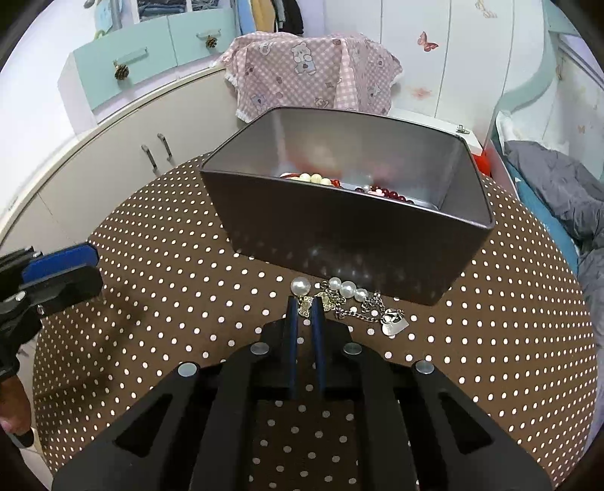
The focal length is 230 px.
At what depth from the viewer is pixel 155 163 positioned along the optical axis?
1.992 ft

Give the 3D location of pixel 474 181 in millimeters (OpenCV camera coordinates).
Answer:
(91, -34, 95)

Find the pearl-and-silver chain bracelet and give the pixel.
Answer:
(349, 298)

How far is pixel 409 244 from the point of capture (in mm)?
92

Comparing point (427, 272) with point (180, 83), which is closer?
point (427, 272)

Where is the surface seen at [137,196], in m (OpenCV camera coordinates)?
(-0.188, -0.057, 0.216)

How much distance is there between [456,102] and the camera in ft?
3.174

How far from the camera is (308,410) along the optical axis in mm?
93

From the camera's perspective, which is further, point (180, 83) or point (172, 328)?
point (180, 83)

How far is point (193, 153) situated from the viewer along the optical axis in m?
0.737

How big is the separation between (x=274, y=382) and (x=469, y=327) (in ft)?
0.386

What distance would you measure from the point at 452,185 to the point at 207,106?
2.846 feet

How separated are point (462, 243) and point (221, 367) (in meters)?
0.105

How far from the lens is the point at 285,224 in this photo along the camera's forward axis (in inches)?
4.42

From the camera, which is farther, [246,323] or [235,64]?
[235,64]

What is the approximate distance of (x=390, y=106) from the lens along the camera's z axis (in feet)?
3.293

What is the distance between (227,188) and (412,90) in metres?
1.506

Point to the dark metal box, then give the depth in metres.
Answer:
(339,230), 0.102 metres

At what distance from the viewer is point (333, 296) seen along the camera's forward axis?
130 mm
